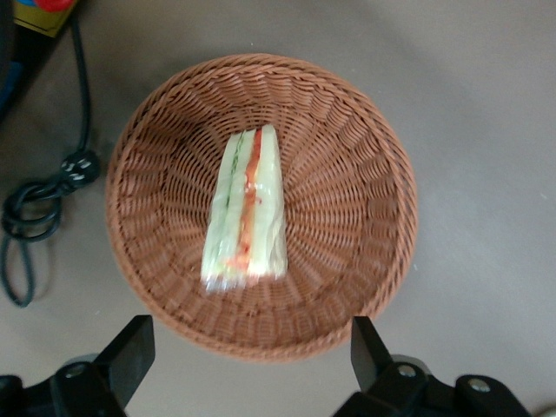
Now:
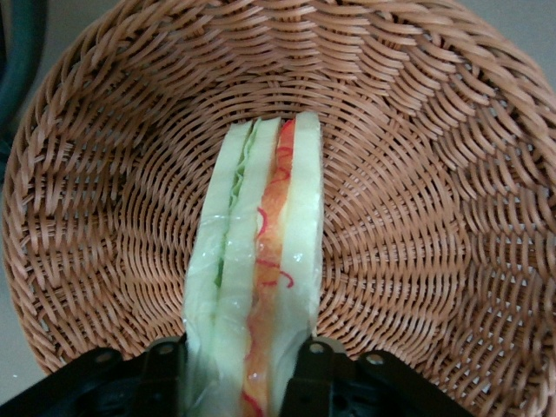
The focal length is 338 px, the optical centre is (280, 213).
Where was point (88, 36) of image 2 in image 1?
[152, 97]
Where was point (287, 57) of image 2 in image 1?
[254, 97]
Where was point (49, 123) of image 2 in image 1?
[133, 142]
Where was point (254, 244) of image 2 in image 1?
[243, 187]
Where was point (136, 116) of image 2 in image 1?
[173, 135]
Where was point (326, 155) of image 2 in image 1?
[280, 147]
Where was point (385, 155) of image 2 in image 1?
[312, 144]
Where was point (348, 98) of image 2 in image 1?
[289, 115]
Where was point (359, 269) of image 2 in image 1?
[305, 209]
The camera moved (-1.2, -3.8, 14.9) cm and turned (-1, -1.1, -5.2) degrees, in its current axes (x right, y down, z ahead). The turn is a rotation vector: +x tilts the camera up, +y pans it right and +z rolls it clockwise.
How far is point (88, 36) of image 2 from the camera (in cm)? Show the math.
Match in image 1: (152, 97)
Lens distortion: small
With the camera's turn undone = (152, 97) rotated by (1, 1.1, 5.2) degrees = (170, 80)
Shift in x = 170 - 88 = 82 px
Pixels from centre = 170 - 280 = -110 px
Depth = (focal length · move right - pixels from centre · move ahead) / shift = (338 · (-1.2) - (-110) · 14.9) / 82 = (-405.6 - (-1639)) / 82 = 1233.4 / 82 = 15.0 cm
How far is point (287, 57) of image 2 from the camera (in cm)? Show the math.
Match in image 1: (254, 97)
Lens distortion: small
With the camera's turn undone = (254, 97) rotated by (1, 1.1, 5.2) degrees = (271, 89)
Shift in y = 89 - 57 = 32 px
Pixels from centre = 89 - 213 = -124 px
Depth = (focal length · move down - pixels from centre · move ahead) / shift = (338 · (-3.8) - (-124) · 14.9) / 32 = (-1284.4 - (-1847.6)) / 32 = 563.2 / 32 = 17.6 cm
